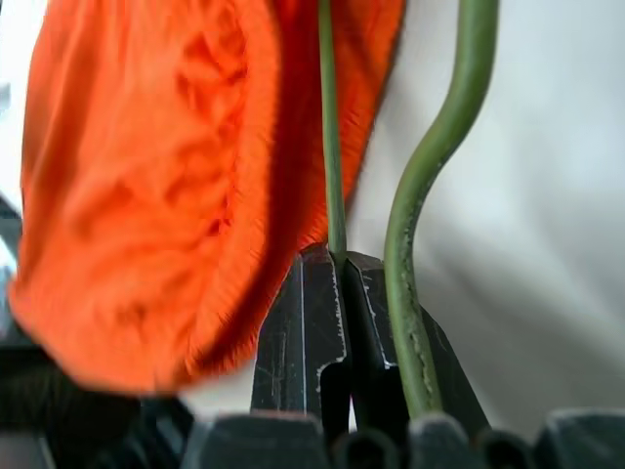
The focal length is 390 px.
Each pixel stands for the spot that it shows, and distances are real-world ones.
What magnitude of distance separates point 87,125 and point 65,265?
3.35 inches

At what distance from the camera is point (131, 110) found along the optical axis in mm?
190

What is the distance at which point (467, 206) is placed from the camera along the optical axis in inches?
3.90

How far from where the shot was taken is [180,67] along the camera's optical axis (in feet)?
0.516

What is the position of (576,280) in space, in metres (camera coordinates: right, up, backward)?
(0.059, -0.011, -0.086)

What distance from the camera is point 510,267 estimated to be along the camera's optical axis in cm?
9.3

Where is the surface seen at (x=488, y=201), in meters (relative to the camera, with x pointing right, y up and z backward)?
(0.044, 0.007, -0.096)

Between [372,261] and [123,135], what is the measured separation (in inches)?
6.50

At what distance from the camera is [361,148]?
11.3cm

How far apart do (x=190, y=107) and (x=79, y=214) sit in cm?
11.3

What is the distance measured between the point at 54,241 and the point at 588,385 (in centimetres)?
27.5

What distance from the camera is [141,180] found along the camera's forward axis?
178mm

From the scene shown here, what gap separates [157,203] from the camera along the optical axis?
171 millimetres

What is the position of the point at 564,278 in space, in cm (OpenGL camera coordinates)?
(5.7, -1.1, -8.7)

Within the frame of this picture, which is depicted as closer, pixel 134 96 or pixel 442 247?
pixel 442 247

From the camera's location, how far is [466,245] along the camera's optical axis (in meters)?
0.100

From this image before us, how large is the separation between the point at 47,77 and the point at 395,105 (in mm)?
250

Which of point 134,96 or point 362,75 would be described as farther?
point 134,96

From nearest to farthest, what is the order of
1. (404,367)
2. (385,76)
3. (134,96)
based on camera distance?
(404,367)
(385,76)
(134,96)

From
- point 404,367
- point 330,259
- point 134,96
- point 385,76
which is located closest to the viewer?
point 404,367

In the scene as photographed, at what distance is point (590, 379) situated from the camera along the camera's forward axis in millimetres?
84

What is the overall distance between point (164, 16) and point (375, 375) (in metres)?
0.174

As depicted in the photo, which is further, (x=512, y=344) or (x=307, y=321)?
(x=512, y=344)
